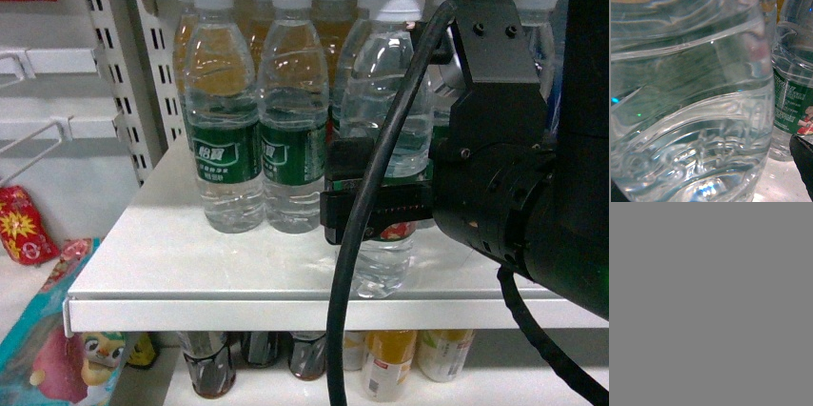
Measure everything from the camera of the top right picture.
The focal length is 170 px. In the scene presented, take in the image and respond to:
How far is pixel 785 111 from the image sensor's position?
0.452ft

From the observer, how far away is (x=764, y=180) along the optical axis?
0.18 metres

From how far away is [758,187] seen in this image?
174 mm

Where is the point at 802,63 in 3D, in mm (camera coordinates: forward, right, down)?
(112, 58, -24)

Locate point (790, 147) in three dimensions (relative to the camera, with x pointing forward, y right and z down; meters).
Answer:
(0.099, 0.046, 0.027)

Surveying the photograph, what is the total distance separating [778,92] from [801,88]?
1.9 centimetres

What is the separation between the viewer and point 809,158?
0.08 meters

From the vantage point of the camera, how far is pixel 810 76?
11.2cm

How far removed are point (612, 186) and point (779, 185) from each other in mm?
163

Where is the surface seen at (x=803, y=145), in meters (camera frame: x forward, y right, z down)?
(0.089, 0.047, 0.023)

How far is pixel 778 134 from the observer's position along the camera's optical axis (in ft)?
0.53

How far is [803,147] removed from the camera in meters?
0.09

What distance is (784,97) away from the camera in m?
0.13

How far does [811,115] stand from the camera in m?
0.13
